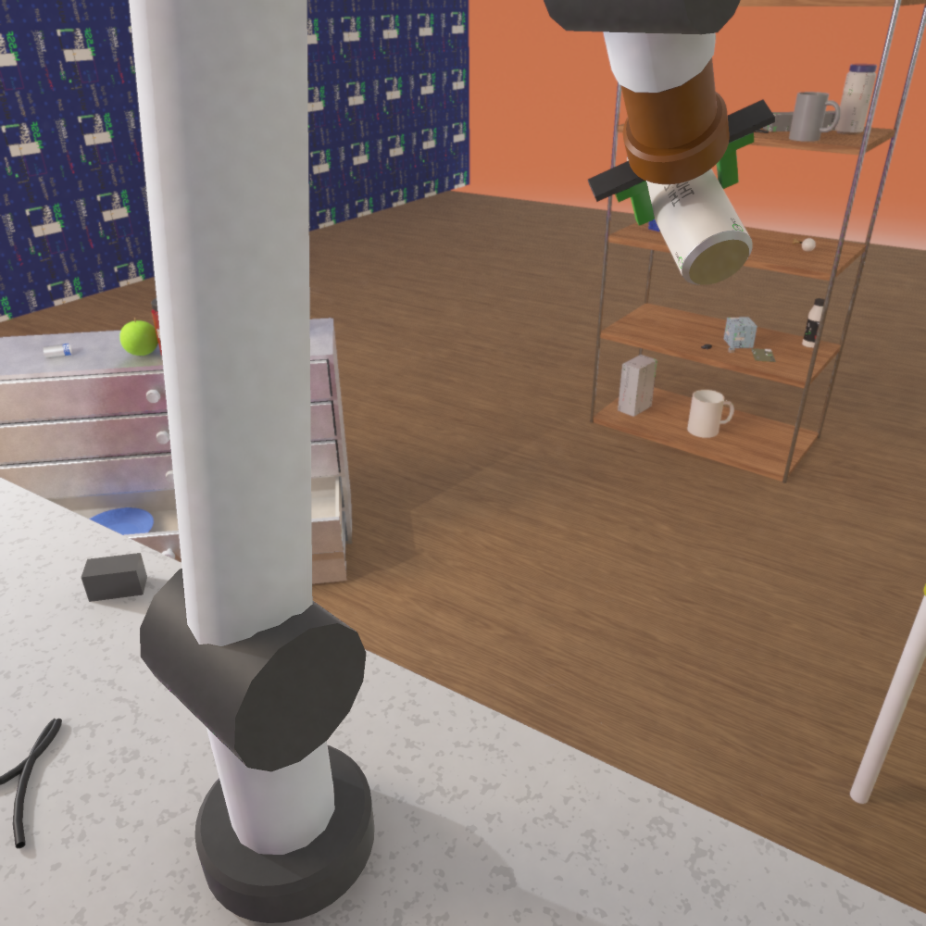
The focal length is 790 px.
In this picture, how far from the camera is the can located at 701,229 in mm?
Looks like 563 mm.
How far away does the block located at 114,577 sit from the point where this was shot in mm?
Around 709 mm.
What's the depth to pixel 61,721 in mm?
Estimated at 595 mm.
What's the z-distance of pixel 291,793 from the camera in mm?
445 mm, roughly.
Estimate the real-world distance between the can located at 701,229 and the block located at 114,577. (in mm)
About 574 mm, straight-line.
